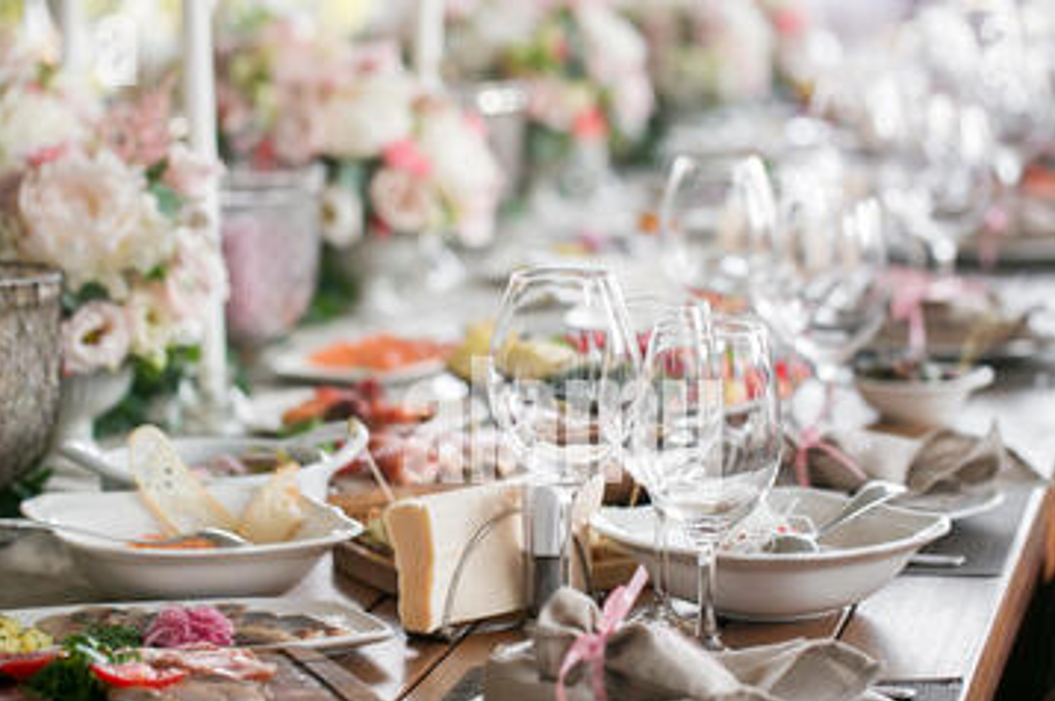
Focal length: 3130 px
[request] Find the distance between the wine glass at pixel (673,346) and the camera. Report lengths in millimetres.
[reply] 1873
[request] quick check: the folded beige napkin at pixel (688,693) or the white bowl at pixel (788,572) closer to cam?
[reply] folded beige napkin
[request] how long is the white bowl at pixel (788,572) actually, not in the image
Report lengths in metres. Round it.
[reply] 0.22
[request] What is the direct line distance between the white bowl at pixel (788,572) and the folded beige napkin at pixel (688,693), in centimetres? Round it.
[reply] 28
